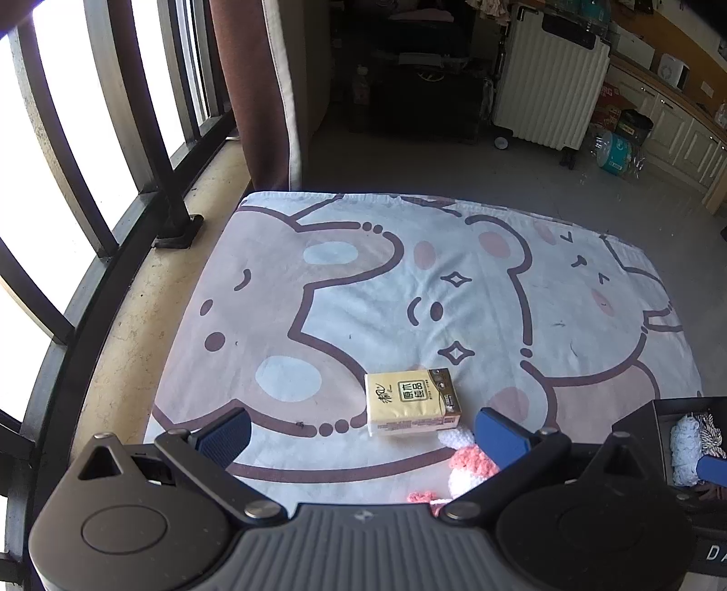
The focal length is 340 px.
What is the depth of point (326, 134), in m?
0.943
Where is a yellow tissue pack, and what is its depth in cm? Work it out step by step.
Position in the image: (411, 403)
Edges: (366, 405), (458, 398)
Size in pixels = √((458 − 366)² + (405 − 398)²) = 92 px
Physical size ≈ 7.5 cm
Depth = focal length × physical size / size in pixels = 340 × 7.5 / 92 = 27.7 cm
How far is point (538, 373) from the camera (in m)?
0.319
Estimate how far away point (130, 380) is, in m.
0.364
